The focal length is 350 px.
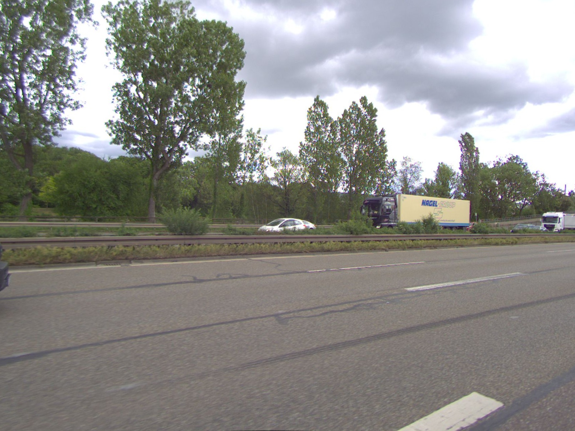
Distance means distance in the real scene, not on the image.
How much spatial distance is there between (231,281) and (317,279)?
203cm

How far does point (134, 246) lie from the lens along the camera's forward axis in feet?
36.7

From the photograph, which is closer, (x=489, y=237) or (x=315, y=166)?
(x=489, y=237)

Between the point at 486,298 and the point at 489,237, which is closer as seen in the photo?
the point at 486,298

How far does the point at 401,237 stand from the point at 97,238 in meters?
15.6

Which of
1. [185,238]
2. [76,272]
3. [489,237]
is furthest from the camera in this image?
[489,237]

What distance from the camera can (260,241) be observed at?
1445 centimetres

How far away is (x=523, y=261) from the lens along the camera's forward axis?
555 inches

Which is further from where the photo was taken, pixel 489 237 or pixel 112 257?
pixel 489 237

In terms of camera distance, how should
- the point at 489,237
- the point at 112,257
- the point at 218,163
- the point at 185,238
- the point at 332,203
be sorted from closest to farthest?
the point at 112,257
the point at 185,238
the point at 489,237
the point at 218,163
the point at 332,203

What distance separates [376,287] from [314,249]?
8045mm

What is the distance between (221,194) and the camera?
41.2 m

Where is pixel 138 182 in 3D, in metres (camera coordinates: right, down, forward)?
(-15.37, -3.26, 35.73)

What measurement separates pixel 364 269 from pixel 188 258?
5.82 meters

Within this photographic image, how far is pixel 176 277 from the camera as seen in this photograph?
8382 millimetres

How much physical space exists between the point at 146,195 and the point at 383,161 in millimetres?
35941

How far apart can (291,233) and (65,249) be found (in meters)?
8.61

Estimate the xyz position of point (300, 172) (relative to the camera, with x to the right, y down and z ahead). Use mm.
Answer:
(1809, -5571, 48379)

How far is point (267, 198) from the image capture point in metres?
55.1

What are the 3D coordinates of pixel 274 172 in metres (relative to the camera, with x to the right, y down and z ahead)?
(-1.80, -5.63, 47.69)

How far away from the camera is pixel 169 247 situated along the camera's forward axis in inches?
472

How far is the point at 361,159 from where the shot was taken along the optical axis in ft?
175

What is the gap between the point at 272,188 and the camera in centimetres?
5250
